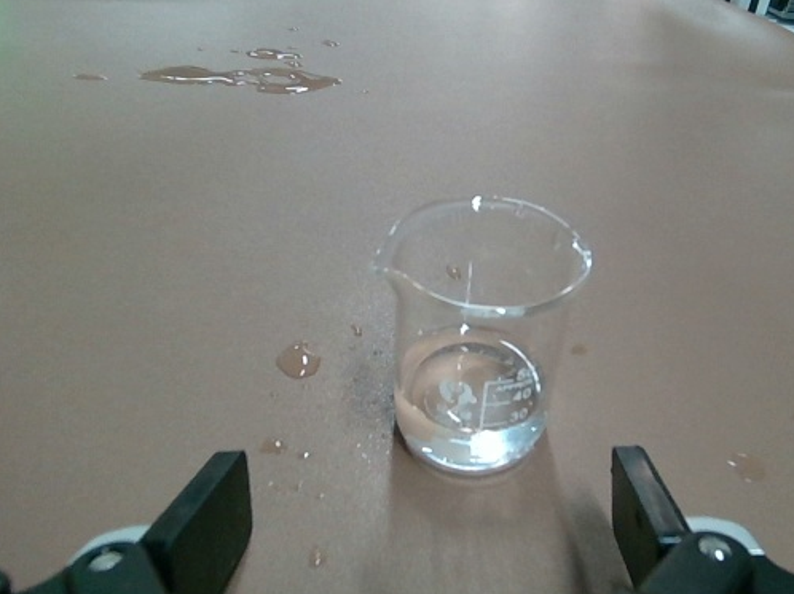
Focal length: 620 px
The Euclidean distance from the gripper fingertips to the cup near <487, 273> is 0.085 m.
